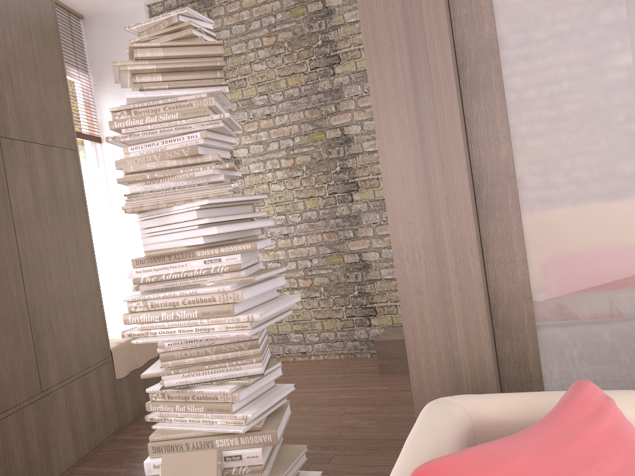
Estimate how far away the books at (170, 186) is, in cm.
235.4
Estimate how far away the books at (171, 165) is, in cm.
234.1
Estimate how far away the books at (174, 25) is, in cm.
232.5
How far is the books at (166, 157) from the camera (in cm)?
235.1
